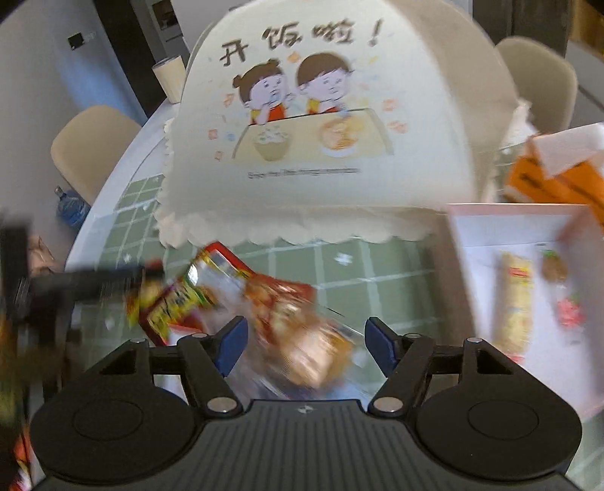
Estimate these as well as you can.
pixel x=337, y=314 z distance from camera ... 25cm
pixel x=395, y=290 depth from viewpoint ... 25cm
larger camera distance pixel x=215, y=324 or pixel x=279, y=189 ... Pixel x=279, y=189
pixel x=255, y=68 distance from lens ... 25cm
